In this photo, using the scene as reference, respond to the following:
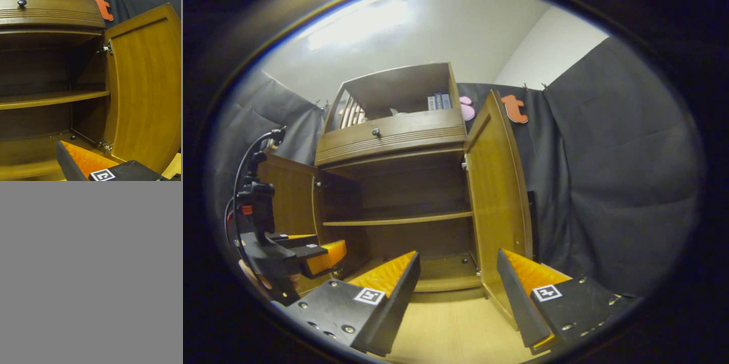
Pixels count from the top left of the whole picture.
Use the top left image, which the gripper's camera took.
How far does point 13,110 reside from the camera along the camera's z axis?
1.974 feet

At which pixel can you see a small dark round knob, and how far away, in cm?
(21,3), 26.9 cm

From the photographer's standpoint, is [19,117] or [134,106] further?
[19,117]

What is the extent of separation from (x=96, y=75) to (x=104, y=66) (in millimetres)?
64

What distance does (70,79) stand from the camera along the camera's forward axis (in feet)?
2.373

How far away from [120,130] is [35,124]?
0.456 m

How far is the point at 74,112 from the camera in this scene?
74.0 centimetres

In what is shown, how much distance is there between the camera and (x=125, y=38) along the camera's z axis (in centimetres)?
37.0

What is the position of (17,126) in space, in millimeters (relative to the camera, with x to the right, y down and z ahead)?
(-357, 218, 616)

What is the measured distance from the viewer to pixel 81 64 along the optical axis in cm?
60.6

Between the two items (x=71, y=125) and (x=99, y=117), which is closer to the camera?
(x=99, y=117)

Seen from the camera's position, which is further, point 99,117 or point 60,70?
point 60,70

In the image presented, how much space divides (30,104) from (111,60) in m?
0.288

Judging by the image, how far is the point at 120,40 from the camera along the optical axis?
0.387 metres

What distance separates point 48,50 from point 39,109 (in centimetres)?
35.4

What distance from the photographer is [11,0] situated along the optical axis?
26.6cm

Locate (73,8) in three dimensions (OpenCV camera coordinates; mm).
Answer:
(-22, -287, 372)

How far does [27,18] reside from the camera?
0.292 m
